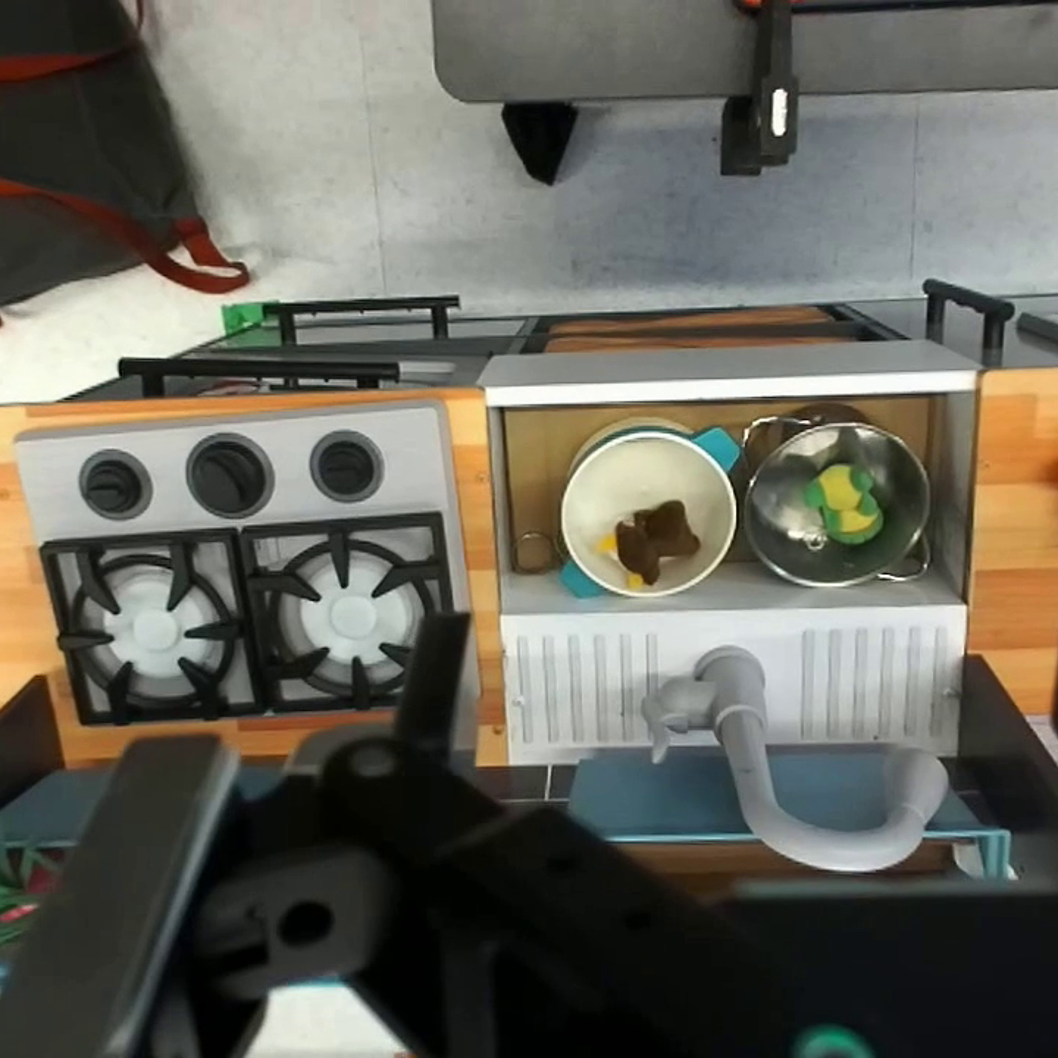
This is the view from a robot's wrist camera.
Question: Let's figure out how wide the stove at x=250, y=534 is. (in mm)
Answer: 290 millimetres

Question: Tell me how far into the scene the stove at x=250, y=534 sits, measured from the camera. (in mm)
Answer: 739 millimetres

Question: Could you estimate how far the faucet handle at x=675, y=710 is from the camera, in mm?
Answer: 767 millimetres

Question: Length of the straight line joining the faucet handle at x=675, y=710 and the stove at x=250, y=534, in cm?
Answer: 32.0 centimetres

